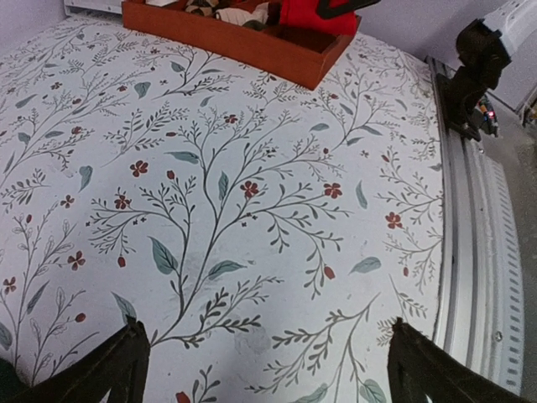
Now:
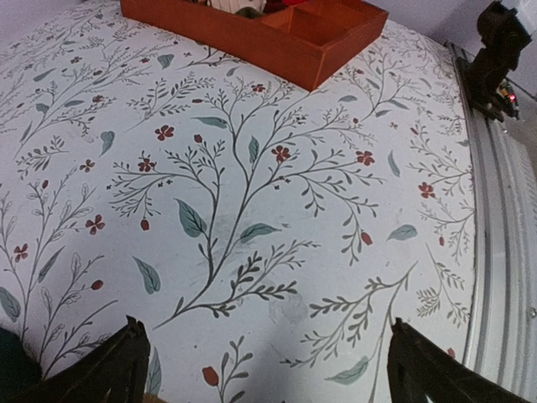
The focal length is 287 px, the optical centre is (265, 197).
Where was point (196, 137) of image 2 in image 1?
[169, 173]
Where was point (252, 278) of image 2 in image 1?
[219, 312]
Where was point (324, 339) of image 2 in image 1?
[285, 368]
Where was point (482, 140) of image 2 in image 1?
[456, 162]
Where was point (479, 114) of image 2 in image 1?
[455, 134]
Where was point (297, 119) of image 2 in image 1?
[267, 152]
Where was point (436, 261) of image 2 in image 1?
[399, 291]
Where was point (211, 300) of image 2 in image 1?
[182, 332]
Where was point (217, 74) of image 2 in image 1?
[191, 104]
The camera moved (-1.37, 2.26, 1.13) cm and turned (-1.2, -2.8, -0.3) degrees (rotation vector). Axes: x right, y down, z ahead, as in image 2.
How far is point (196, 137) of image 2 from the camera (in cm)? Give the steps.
Match in image 1: (169, 173)
Lens distortion: small
Without the rotation = (169, 173) rotated by (1.2, 2.8, 0.3) degrees = (184, 167)
Disparity in y = 167 - 137 = 30 px
Pixels from centre = 167 - 197 = -30 px
Depth = (focal length * move down - pixels from centre * move ahead) / disparity = (287 * 2.26 - (-30) * 1.13) / 30 = (648.62 - (-33.9)) / 30 = 682.52 / 30 = 22.8 cm
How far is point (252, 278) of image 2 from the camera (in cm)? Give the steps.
Match in image 1: (219, 312)
Lens distortion: too large to triangulate
Estimated depth: about 16.3 cm
